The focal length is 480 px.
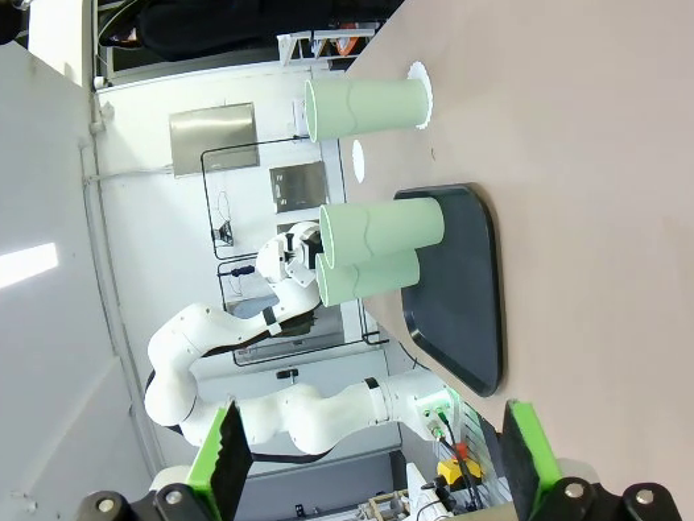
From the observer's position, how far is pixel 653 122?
264 millimetres

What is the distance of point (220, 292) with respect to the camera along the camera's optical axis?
426.7cm

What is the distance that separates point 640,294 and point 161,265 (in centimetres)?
428.1

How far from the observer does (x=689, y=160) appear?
9.46 inches

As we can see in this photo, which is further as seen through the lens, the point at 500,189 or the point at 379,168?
the point at 379,168

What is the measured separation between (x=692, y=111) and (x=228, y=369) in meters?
4.485

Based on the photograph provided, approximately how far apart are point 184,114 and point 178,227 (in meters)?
1.041

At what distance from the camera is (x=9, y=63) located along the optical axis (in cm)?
233.6

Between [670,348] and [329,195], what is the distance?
4.233 m

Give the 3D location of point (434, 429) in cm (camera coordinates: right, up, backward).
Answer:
(20.5, -39.5, -106.2)

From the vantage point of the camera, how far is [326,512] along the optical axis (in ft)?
16.331

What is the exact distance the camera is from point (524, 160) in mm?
432

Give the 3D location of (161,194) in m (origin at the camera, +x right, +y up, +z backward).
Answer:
(-1.675, 0.606, -4.087)

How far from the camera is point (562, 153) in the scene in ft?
1.217

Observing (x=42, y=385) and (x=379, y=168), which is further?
(x=42, y=385)

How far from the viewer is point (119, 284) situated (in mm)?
4073

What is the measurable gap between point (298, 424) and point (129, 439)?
356.2 cm

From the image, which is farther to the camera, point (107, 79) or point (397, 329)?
point (107, 79)

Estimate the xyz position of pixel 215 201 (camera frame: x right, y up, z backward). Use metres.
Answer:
(-1.186, 0.542, -4.202)

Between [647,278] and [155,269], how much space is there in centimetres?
430.8

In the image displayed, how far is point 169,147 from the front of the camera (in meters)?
4.072

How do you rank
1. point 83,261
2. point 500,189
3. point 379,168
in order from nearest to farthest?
1. point 500,189
2. point 379,168
3. point 83,261

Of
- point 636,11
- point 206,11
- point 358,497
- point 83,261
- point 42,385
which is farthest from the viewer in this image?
point 358,497
